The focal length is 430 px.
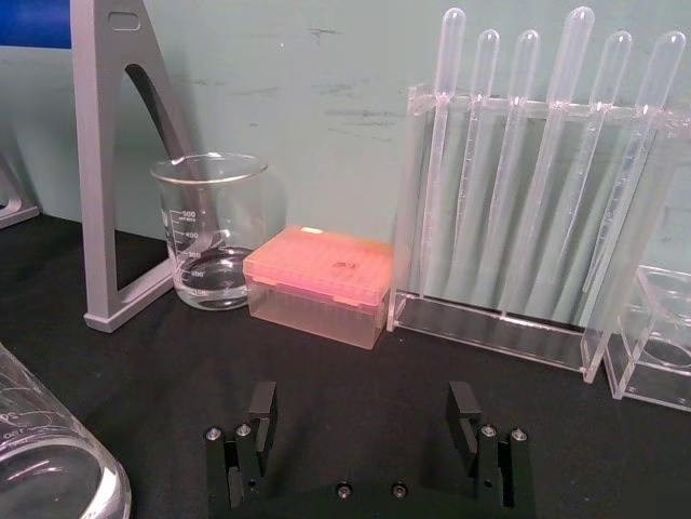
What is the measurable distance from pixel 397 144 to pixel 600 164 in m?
0.151

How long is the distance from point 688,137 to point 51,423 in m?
0.356

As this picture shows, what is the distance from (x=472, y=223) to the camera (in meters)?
0.358

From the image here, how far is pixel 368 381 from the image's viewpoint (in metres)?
0.300

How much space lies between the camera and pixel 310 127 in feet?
1.227

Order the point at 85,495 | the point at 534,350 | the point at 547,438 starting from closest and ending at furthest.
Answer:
the point at 85,495 → the point at 547,438 → the point at 534,350

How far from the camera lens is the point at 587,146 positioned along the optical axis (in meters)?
0.297

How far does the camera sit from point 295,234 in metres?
0.390

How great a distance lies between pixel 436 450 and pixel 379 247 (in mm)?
176

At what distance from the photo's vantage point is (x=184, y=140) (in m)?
0.384

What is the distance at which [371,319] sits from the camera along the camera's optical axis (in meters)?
0.317

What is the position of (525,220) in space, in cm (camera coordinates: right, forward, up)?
(14.6, 33.9, 3.2)

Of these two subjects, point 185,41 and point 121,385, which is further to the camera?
point 185,41

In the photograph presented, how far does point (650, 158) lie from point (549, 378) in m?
0.162

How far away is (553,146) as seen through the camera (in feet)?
1.005

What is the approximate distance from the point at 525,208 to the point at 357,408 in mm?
201

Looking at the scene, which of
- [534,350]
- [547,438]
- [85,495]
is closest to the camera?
[85,495]

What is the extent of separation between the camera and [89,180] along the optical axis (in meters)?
0.310

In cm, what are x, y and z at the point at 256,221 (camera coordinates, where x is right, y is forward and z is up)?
(-7.2, 35.7, 3.2)

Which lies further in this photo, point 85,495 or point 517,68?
point 517,68

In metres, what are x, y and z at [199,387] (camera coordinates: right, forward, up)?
(-0.098, 0.290, -0.088)

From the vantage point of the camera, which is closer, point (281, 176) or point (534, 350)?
point (534, 350)

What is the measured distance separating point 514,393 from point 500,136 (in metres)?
0.187
